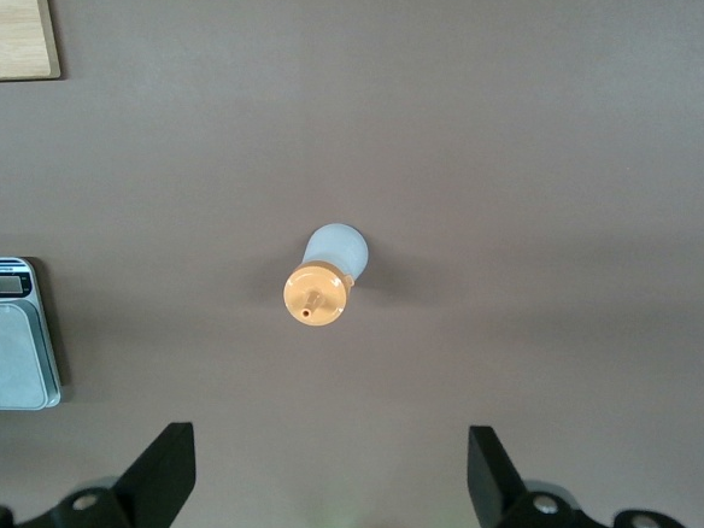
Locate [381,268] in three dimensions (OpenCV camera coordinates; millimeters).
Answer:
(34, 5, 540)

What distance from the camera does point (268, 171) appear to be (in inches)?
20.65

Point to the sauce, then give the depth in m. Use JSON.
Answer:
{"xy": [321, 282], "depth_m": 0.384}

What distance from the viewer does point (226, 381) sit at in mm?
603

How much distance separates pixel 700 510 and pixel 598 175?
0.46 m

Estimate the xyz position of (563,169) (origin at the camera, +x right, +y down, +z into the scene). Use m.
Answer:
(0.226, -0.101, 0.489)

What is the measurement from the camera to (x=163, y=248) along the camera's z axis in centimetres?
56.4

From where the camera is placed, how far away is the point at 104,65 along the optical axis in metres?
0.51

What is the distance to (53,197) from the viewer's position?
561 millimetres

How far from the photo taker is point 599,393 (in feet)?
1.81

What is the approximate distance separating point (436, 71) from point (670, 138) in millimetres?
252

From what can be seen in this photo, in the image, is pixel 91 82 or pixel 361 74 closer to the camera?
pixel 361 74

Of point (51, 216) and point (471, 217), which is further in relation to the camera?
point (51, 216)

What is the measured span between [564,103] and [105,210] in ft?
1.73

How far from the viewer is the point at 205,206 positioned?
544 mm

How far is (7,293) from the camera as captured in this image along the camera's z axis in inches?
22.81

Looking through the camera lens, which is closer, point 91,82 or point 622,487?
point 91,82

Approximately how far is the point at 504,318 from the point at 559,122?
22.4 cm
